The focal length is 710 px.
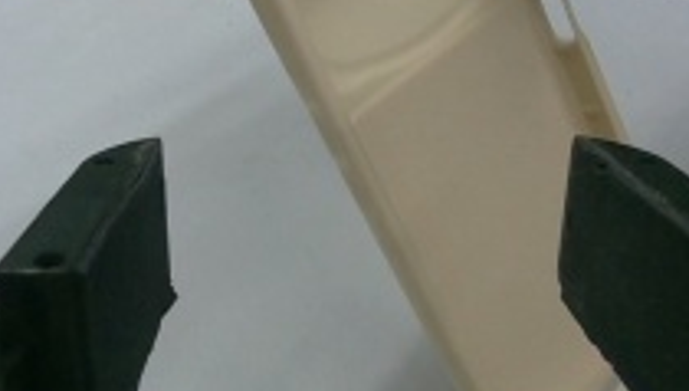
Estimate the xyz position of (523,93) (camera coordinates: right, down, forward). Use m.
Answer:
(0.050, -0.029, 0.200)

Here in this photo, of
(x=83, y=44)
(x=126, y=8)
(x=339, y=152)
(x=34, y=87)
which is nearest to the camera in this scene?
(x=339, y=152)

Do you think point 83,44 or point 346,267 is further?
point 83,44

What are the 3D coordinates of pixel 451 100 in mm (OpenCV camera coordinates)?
(27, -25, 184)

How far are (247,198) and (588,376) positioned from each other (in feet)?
0.496

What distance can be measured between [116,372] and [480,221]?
0.131m

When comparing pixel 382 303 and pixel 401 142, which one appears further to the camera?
pixel 382 303

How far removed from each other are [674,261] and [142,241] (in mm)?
60

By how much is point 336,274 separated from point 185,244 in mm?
61

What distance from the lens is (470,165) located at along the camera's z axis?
0.622 ft

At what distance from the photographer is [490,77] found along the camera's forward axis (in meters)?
0.192

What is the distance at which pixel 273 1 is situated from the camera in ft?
0.482

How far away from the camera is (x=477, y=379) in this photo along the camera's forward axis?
0.193 m

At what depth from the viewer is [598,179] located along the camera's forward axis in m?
0.093

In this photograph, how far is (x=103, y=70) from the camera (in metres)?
0.361

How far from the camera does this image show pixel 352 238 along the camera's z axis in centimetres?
29.7

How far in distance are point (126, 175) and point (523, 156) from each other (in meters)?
0.138

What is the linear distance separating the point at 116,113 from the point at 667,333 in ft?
0.990

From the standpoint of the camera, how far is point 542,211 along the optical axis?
20.8 centimetres

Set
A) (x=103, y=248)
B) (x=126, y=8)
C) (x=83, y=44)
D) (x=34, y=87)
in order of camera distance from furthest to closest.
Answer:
(x=126, y=8) → (x=83, y=44) → (x=34, y=87) → (x=103, y=248)

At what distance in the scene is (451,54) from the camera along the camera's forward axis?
0.603ft

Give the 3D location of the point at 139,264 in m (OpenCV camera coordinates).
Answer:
(-0.025, 0.008, 0.085)

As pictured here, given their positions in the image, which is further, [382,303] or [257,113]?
[257,113]
